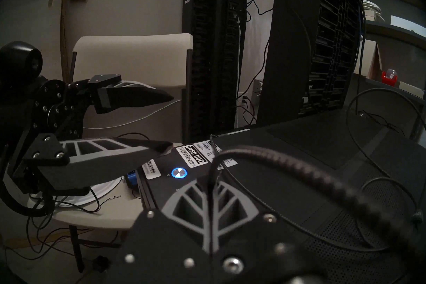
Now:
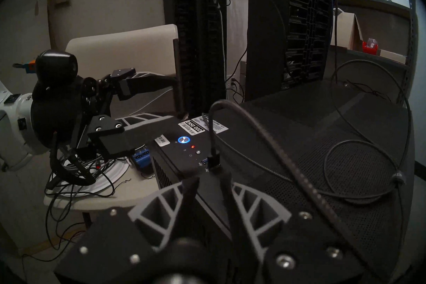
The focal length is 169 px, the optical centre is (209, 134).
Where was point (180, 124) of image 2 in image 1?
[178, 150]
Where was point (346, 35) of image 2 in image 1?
[366, 63]
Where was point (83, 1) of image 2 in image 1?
out of view
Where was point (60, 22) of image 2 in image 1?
[74, 17]
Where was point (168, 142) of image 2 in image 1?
[158, 174]
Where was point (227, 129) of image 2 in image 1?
[236, 163]
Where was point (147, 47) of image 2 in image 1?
[159, 54]
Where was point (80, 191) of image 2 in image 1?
[64, 201]
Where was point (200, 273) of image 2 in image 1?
on the gripper
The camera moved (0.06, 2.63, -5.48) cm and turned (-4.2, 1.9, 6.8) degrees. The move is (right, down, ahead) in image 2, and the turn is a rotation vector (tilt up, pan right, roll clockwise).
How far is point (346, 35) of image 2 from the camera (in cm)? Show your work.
Match in image 1: (366, 63)
Lens distortion: too large to triangulate
Depth by eye ≈ 93.4 cm
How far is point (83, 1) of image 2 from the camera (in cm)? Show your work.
Match in image 1: out of view, so can't triangulate
Depth by eye ≈ 64.5 cm
